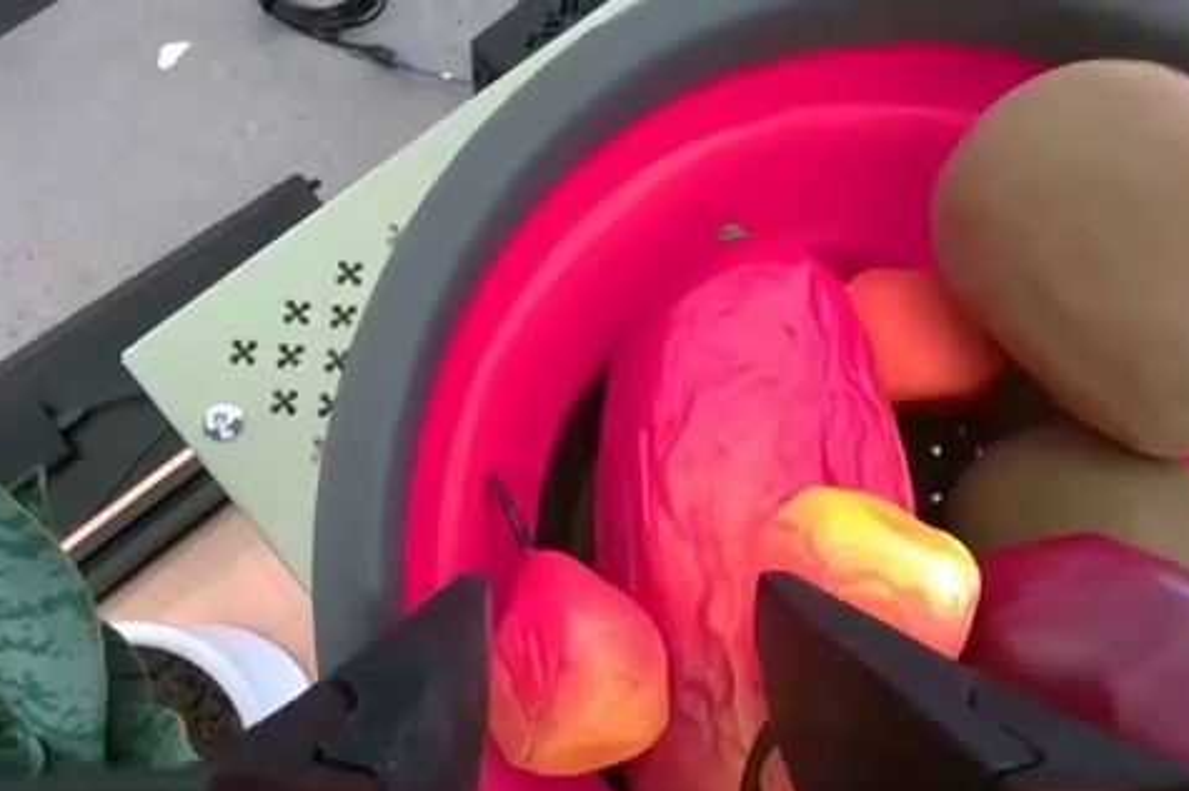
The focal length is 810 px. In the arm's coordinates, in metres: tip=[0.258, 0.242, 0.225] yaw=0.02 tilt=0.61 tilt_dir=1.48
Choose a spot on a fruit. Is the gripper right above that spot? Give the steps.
Fruit: pixel (789, 476)
Spot straight below the gripper: (603, 608)
Error right in the picture: about 0.032 m
Error up in the picture: about 0.021 m
Picture right, in the arm's axes = (cos(yaw), sin(yaw)) = (cos(0.02), sin(0.02)) = (1.000, 0.020)
Picture up, in the arm's axes = (-sin(yaw), cos(yaw)) = (-0.020, 1.000)
Move = error right * picture right + error up * picture up = 0.032 * (1.000, 0.020) + 0.021 * (-0.020, 1.000) = (0.032, 0.022) m
New position = tip + move = (0.258, 0.242) + (0.032, 0.022) = (0.290, 0.264) m
Length of the move = sqrt(0.032^2 + 0.022^2) = 0.039 m
Lined up (within 0.02 m)? 0.039 >= 0.02, so no
